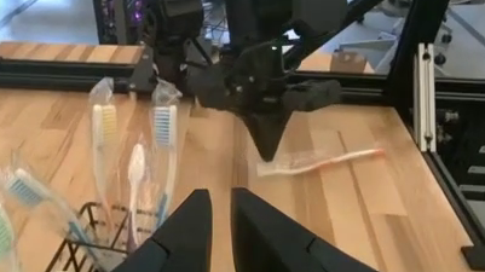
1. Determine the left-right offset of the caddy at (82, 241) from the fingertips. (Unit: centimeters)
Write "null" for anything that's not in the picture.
Left 8.8 centimeters
